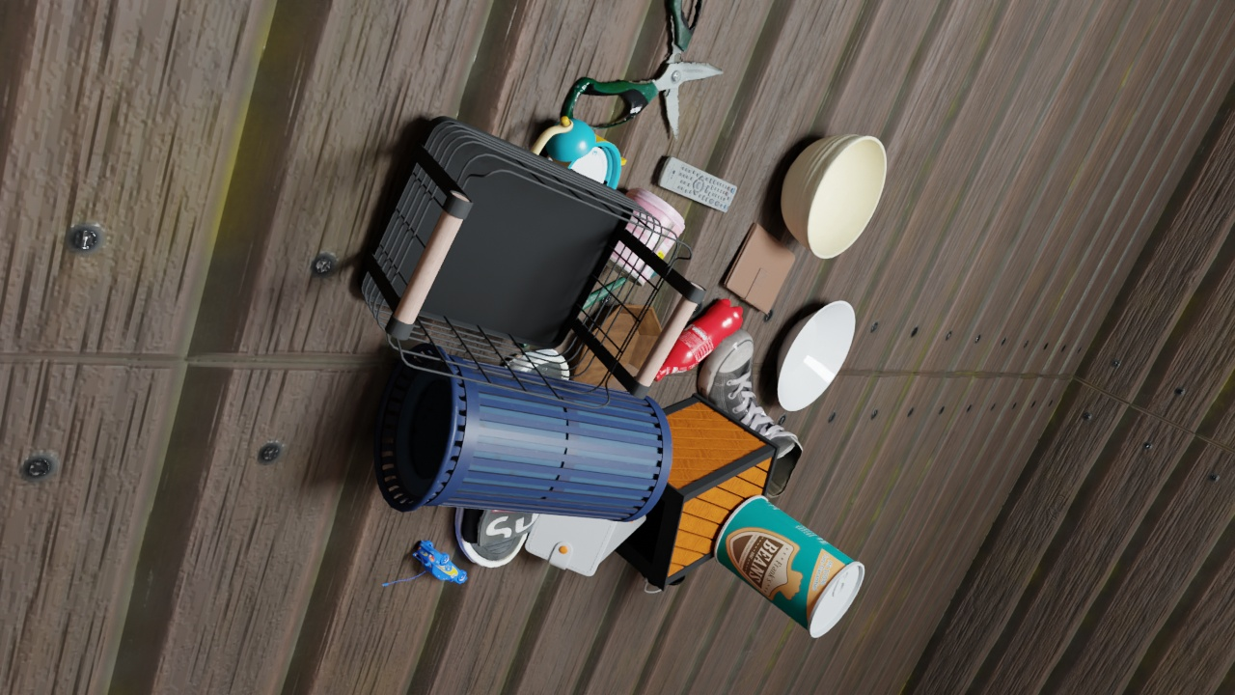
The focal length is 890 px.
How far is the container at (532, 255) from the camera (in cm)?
70.6
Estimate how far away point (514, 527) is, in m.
0.889
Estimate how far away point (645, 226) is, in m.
0.840
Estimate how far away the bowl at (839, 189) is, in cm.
106.7
